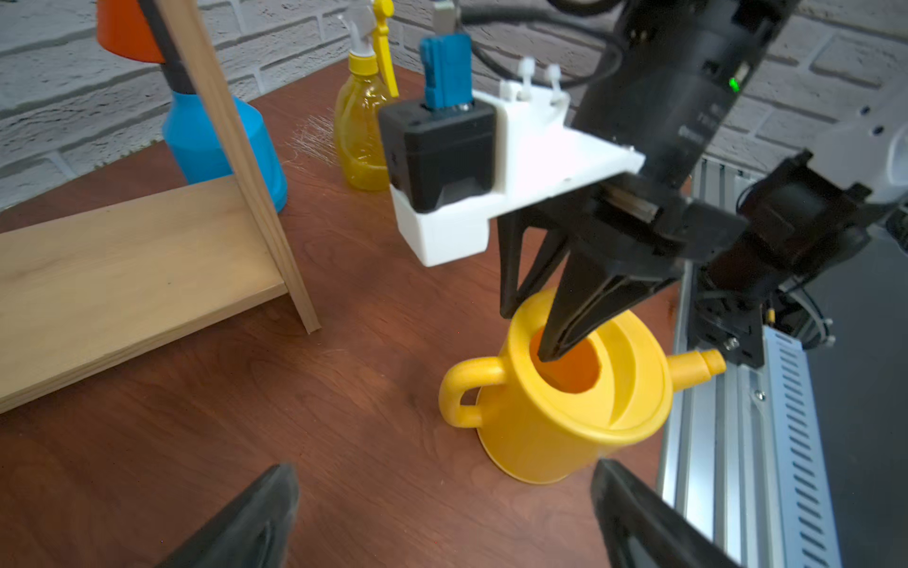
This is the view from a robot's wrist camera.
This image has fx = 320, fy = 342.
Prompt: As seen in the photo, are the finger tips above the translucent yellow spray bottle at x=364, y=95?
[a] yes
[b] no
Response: b

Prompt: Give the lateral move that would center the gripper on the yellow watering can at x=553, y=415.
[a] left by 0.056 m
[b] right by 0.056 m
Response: b

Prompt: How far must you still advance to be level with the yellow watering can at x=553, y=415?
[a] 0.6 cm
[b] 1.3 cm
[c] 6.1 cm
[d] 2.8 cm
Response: c

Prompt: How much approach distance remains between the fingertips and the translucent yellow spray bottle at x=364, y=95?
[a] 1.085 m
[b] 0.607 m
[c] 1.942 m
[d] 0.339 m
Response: d

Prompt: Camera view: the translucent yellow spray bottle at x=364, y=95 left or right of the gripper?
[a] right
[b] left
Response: b

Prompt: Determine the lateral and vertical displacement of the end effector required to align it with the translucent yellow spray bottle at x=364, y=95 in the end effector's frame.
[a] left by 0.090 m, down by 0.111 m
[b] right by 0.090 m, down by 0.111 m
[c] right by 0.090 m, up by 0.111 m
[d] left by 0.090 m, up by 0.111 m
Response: d

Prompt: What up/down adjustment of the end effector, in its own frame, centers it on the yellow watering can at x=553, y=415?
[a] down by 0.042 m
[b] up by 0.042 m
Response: a

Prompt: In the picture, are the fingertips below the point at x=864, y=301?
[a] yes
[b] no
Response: a

